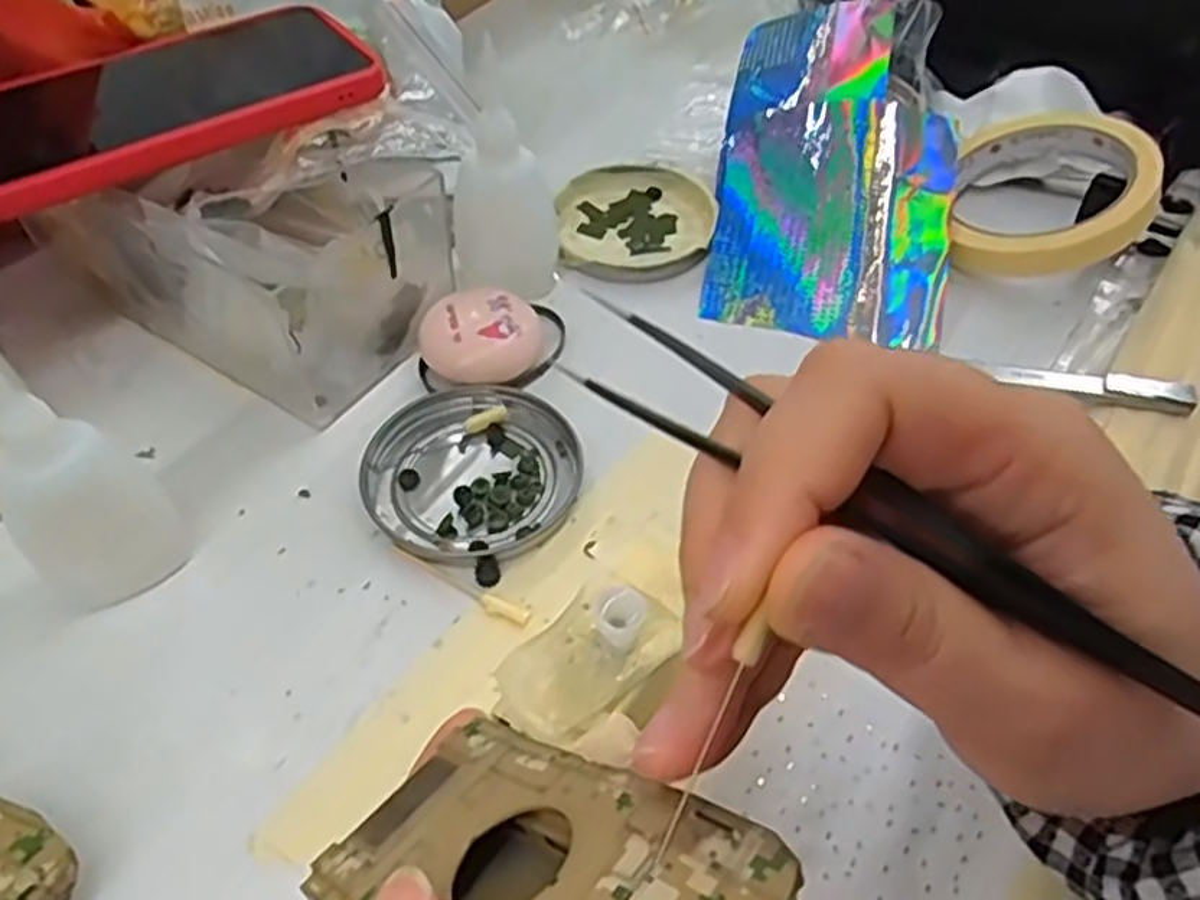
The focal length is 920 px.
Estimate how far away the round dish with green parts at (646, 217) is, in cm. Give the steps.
Opposite edges: (555, 212), (717, 212)
Real size ≈ 7.8 cm
Apparent size = 717 - 555 = 162 px
Distance = focal length × real size / apparent size = 920 × 7.8 / 162 = 44.3 cm
